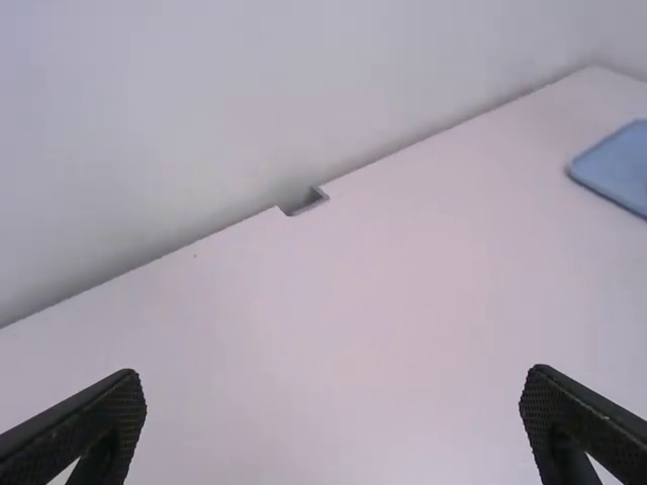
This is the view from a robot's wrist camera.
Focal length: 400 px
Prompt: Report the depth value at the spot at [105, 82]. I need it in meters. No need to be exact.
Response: 0.34

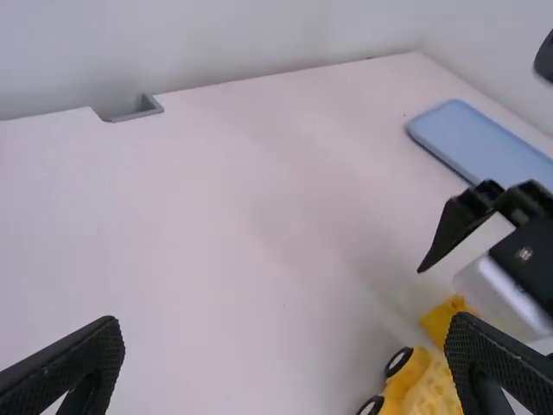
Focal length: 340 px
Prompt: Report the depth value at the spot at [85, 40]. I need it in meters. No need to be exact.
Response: 0.31

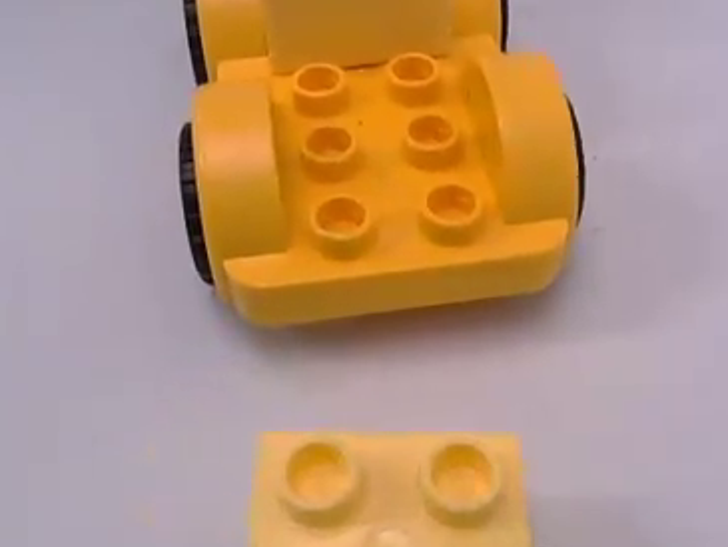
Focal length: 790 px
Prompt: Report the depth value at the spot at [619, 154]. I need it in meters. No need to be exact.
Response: 0.16

